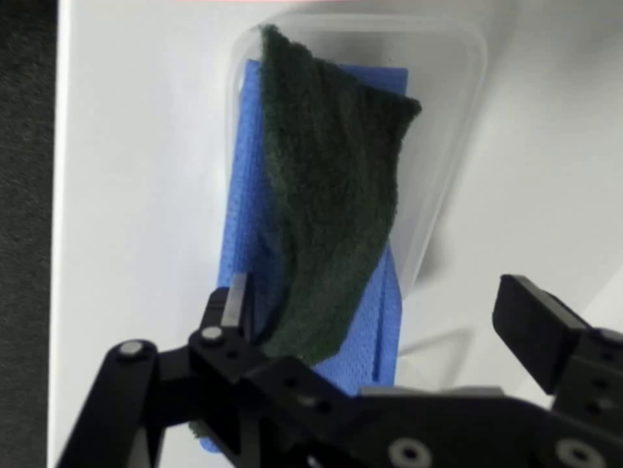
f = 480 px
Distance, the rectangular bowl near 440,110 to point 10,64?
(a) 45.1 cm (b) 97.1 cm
(b) 97.1 cm
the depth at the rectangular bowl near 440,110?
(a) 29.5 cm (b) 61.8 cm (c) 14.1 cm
(a) 29.5 cm
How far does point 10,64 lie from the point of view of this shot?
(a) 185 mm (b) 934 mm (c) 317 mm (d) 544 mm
(b) 934 mm
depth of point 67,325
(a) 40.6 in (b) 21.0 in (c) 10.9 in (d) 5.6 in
(c) 10.9 in
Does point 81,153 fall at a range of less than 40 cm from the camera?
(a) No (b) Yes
(b) Yes
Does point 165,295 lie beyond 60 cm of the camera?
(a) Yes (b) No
(b) No
